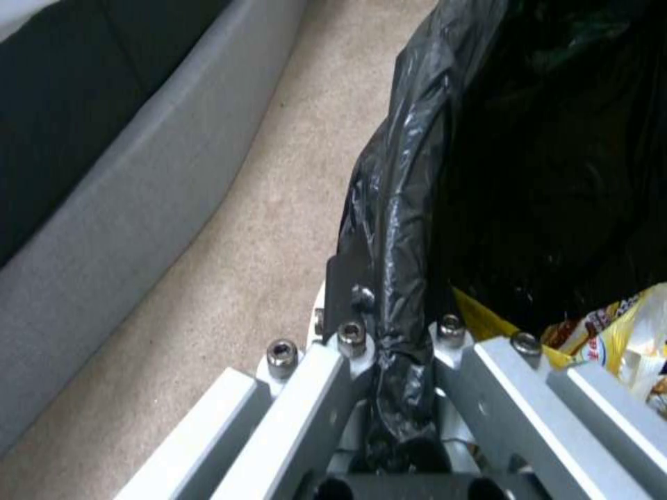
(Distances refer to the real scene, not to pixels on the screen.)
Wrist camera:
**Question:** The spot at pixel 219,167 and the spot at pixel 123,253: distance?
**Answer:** 0.20 metres

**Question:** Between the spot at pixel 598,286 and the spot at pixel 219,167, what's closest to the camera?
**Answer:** The spot at pixel 598,286

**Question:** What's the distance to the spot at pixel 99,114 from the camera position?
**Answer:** 0.45 metres

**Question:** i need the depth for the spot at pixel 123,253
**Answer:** 0.51 metres

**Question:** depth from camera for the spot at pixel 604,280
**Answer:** 0.20 metres

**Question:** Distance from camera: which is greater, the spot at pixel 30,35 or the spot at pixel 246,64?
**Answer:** The spot at pixel 246,64

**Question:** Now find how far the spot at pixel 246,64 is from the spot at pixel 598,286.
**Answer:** 0.64 metres

